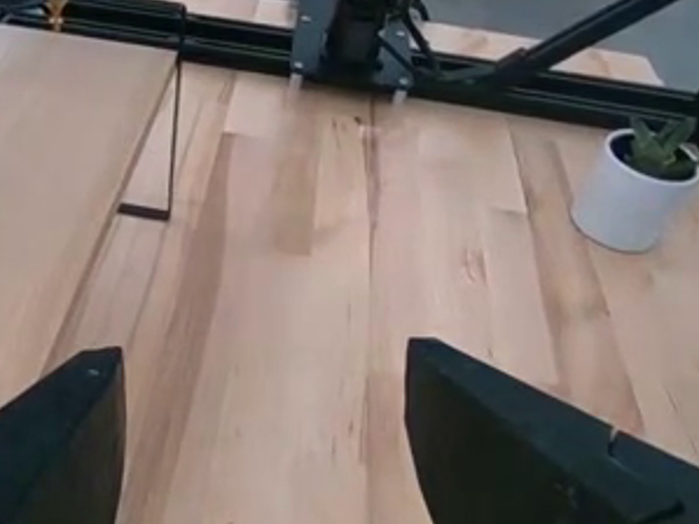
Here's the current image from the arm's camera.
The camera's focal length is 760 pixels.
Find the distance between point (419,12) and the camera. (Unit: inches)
Approx. 37.0 inches.
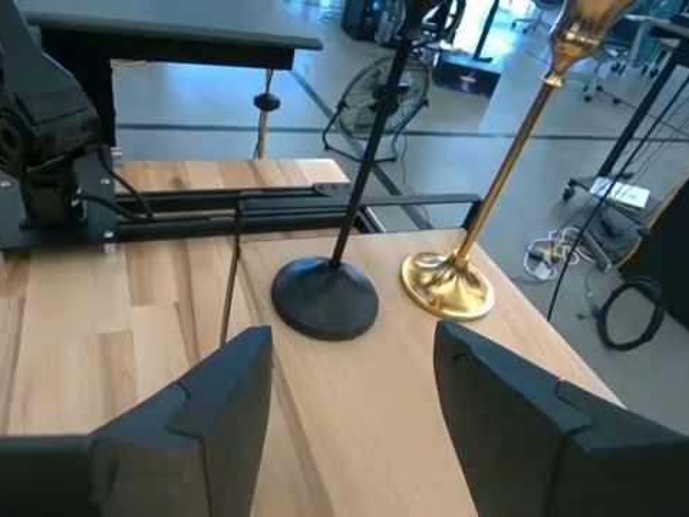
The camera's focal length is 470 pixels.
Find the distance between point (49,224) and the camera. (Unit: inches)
Approx. 18.5 inches.
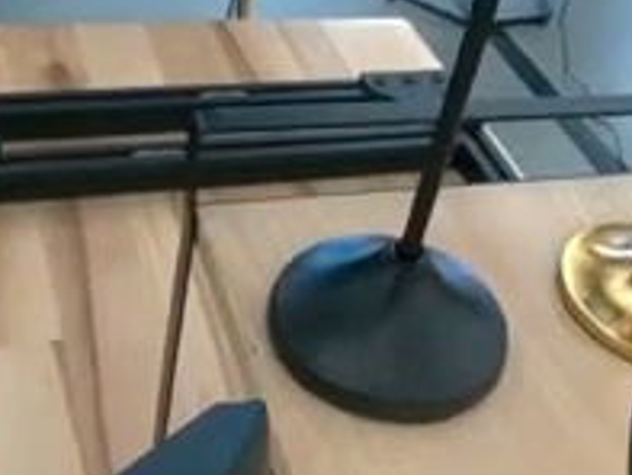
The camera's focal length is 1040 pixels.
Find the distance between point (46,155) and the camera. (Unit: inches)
Approx. 22.1 inches.
